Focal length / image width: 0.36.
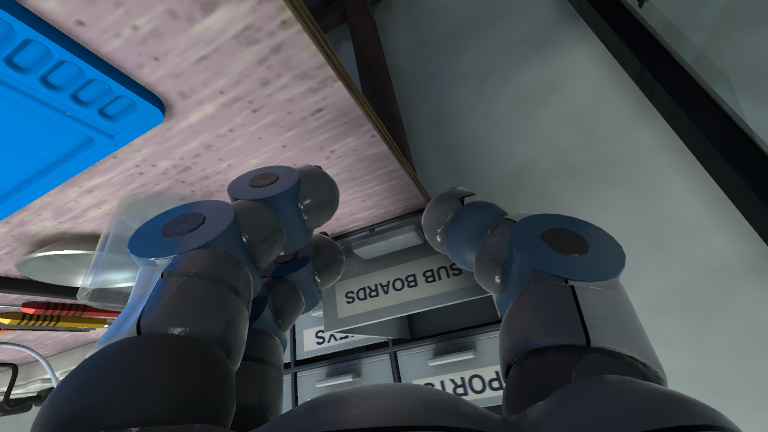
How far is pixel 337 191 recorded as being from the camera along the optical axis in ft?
0.33

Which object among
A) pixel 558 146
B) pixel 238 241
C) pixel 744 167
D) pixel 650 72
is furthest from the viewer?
pixel 558 146

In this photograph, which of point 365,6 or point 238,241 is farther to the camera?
point 365,6

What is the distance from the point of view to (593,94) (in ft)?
1.36

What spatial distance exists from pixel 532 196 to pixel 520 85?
0.627 feet

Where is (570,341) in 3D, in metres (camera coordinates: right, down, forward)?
(0.034, 0.023, 0.055)

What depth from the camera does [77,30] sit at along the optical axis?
0.294ft

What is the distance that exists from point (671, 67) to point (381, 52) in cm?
40.4

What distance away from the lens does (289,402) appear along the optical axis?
0.695 feet

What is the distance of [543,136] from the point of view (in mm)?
422

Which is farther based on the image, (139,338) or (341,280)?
(341,280)

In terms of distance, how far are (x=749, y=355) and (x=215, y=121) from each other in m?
0.46

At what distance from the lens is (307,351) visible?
22.2 centimetres

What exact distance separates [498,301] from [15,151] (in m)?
0.19

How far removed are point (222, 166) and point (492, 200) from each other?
35.5cm

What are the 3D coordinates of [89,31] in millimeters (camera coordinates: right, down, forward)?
(-89, -56, 90)

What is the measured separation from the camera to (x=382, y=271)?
0.411ft

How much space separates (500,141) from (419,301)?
39.5 centimetres

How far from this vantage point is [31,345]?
1.263 feet

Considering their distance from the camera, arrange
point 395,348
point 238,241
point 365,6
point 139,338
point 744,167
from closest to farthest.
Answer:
1. point 139,338
2. point 238,241
3. point 395,348
4. point 744,167
5. point 365,6

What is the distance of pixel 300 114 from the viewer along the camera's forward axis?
0.13 m

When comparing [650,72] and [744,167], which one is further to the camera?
[650,72]

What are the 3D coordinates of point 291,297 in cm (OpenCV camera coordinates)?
(-3.1, 2.7, 9.9)
